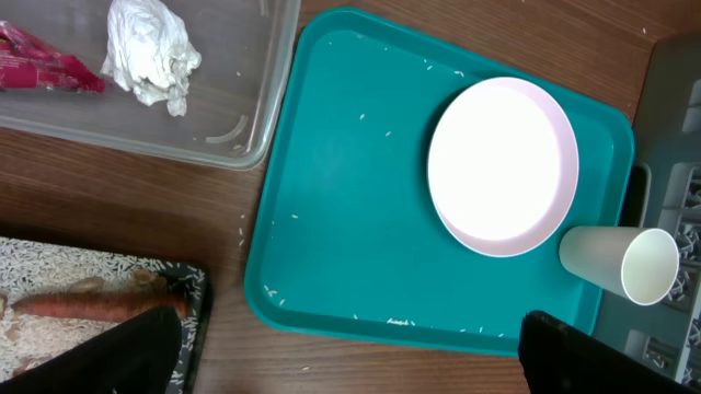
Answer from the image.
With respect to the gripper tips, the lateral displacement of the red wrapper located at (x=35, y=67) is 0.222 metres to the left.
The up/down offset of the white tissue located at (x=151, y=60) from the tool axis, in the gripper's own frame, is 0.049 metres up.
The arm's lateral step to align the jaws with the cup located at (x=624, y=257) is 0.260 metres to the right.
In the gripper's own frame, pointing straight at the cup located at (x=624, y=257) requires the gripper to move down.
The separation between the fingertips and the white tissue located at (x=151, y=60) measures 0.255 metres.
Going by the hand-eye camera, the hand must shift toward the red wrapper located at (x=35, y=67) up.
